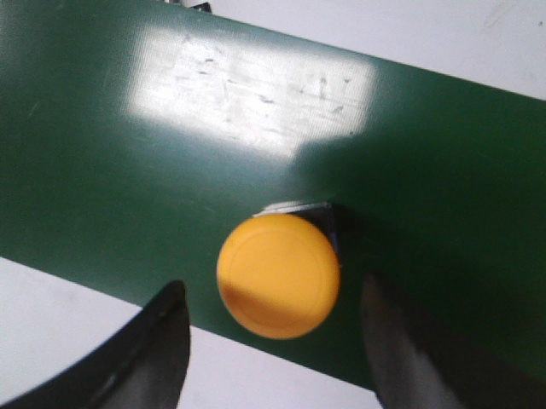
Is the yellow button seen at (277, 262)'s width bigger than 1 centimetre? Answer yes or no.
yes
